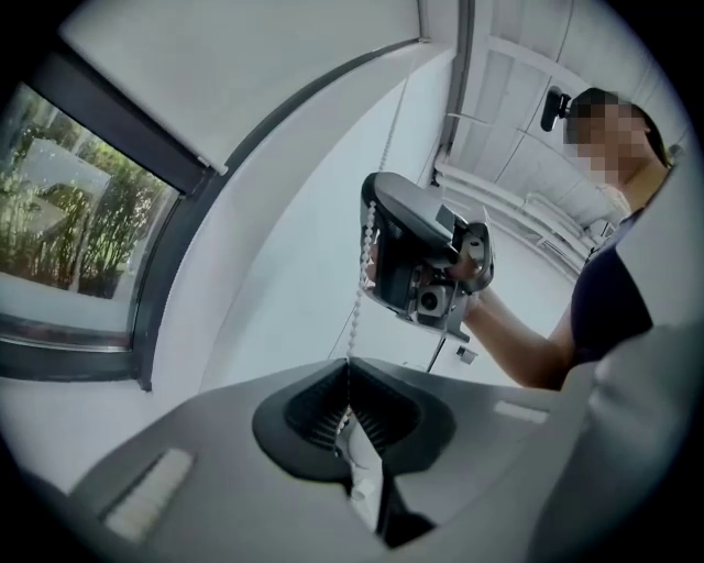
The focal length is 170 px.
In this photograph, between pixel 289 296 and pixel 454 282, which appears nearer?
pixel 454 282

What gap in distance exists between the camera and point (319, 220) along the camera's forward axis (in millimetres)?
310

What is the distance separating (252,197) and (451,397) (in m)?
0.356

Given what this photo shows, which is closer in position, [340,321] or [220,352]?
[220,352]

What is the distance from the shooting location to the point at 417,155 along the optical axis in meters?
0.727

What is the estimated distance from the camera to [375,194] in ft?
0.351

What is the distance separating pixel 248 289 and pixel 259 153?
0.311m

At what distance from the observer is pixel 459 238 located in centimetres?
14.5

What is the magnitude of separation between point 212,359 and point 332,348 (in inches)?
38.03

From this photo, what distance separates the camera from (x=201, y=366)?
213 millimetres

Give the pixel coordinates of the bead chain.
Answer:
[354,320]

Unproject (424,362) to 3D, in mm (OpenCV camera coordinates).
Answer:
(704, 772, 1346)

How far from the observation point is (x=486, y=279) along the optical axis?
0.436ft

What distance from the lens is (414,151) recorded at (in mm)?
640

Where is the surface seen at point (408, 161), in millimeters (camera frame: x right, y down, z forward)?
(279, -533, 637)

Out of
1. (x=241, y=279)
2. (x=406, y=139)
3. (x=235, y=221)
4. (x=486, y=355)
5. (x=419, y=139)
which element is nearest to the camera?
(x=241, y=279)

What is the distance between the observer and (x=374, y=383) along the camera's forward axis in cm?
7.7

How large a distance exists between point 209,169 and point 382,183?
1.391 feet
